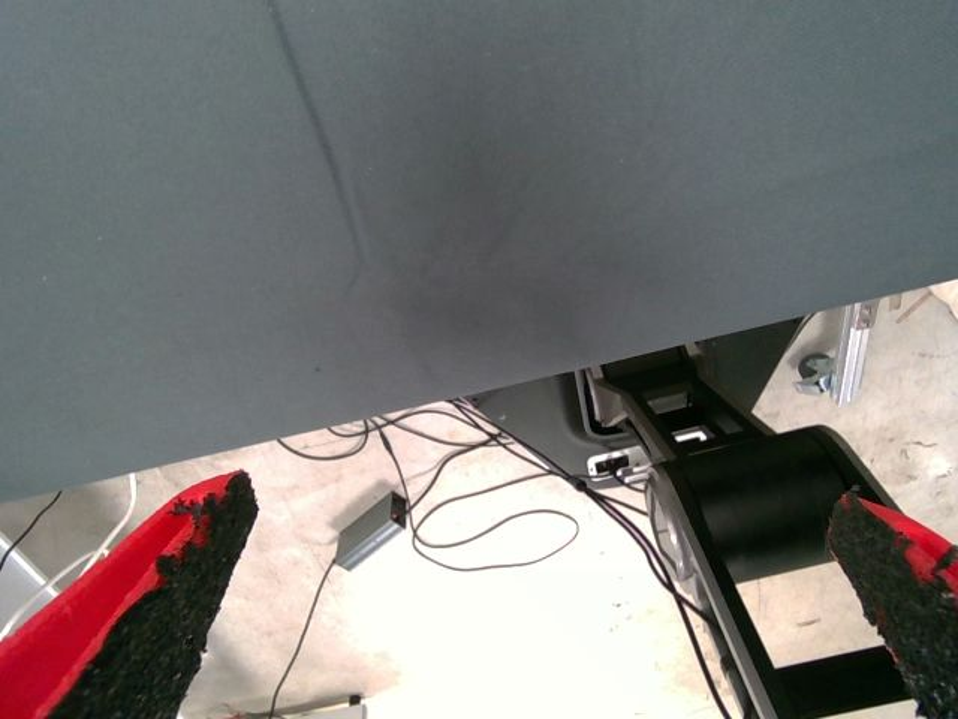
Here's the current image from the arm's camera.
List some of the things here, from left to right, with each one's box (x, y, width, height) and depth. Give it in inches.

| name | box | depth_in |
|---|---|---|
| gray power adapter | [334, 491, 73, 80] | 58.2 |
| black metal frame | [603, 348, 306, 371] | 33.3 |

